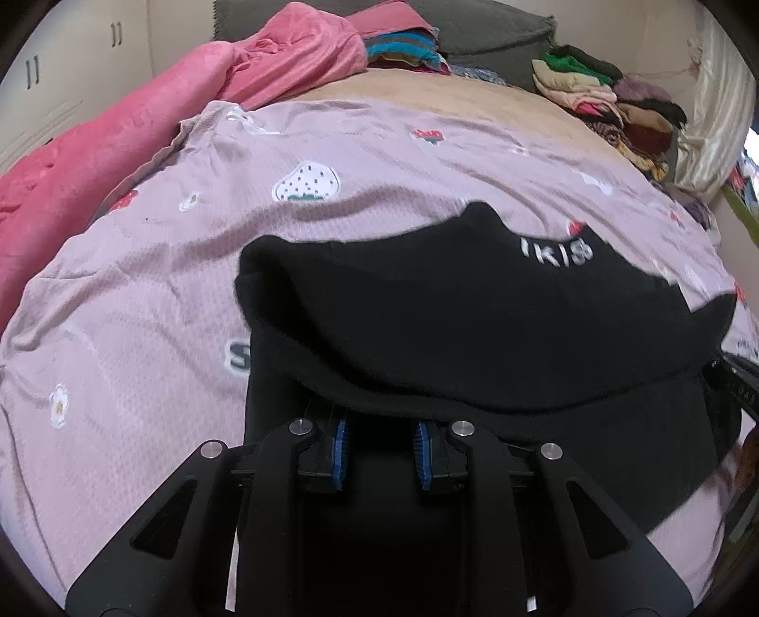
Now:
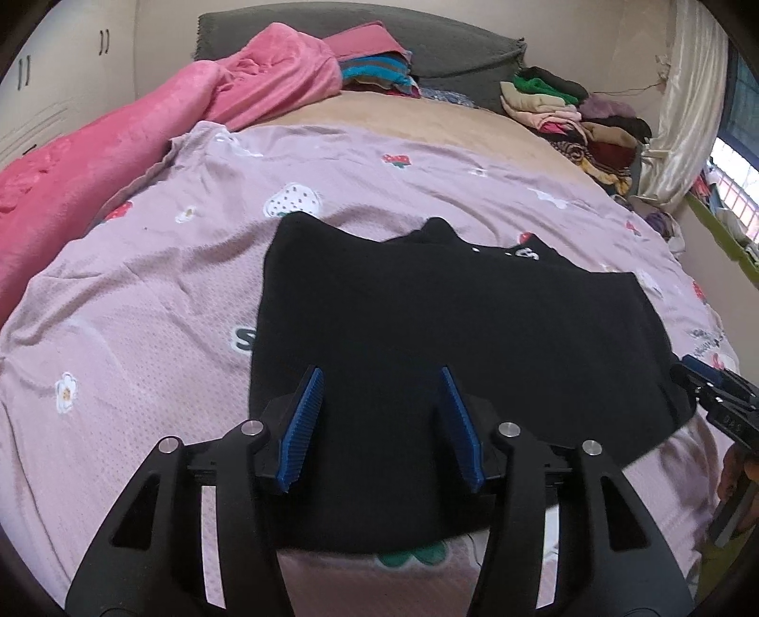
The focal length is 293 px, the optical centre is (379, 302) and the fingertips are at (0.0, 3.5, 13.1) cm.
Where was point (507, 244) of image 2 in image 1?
[557, 234]
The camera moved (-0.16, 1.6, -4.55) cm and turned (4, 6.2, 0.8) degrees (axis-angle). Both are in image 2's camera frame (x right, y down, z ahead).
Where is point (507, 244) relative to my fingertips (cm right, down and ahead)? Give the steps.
In image 1: (557, 234)
Lens distortion: too large to triangulate
Depth by eye ≈ 31.0 cm
Right of the camera ≈ 14.8 cm
Down from the camera ≈ -6.7 cm
From the fingertips = (right, down, depth) − fingertips = (14.8, -6.7, 31.0) − (0.0, 3.5, 13.1) = (14.8, -10.2, 17.9) cm
Between the fingers? no
